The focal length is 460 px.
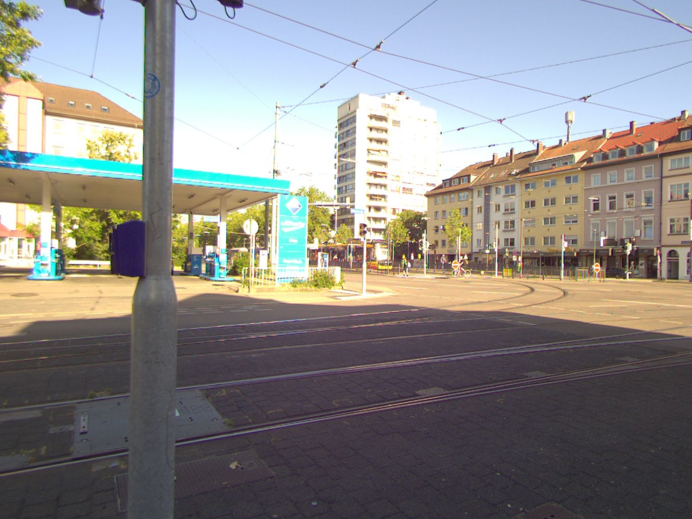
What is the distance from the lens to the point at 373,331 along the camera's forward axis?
8.32 m

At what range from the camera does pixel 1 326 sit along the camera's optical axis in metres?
8.73

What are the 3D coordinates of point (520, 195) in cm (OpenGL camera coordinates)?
(2746, 972, -7171)

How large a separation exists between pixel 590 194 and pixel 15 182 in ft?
207

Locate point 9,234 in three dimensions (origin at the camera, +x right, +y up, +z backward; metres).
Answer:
(-33.45, 2.43, -46.28)

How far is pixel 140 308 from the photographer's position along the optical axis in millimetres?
12674

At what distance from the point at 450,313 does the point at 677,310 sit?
6681 millimetres

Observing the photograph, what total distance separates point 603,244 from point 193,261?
2023 inches

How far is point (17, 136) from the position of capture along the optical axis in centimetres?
4858

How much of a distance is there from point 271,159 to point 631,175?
47.9 m

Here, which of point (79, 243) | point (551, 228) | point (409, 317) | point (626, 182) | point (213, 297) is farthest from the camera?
point (551, 228)

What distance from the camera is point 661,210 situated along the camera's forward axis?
5382 cm

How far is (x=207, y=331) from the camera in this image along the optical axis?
26.6 feet

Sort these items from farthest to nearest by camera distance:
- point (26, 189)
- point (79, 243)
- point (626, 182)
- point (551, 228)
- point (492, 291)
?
1. point (551, 228)
2. point (626, 182)
3. point (79, 243)
4. point (26, 189)
5. point (492, 291)

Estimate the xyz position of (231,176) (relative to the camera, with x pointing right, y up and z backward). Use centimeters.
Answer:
(-564, 395, -2280)

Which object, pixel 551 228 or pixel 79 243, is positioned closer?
pixel 79 243

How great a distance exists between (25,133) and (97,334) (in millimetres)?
52933

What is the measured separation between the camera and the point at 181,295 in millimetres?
15678

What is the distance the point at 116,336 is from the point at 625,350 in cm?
801

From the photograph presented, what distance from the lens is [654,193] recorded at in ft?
179

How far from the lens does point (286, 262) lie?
19.8 metres

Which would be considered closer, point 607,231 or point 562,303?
point 562,303
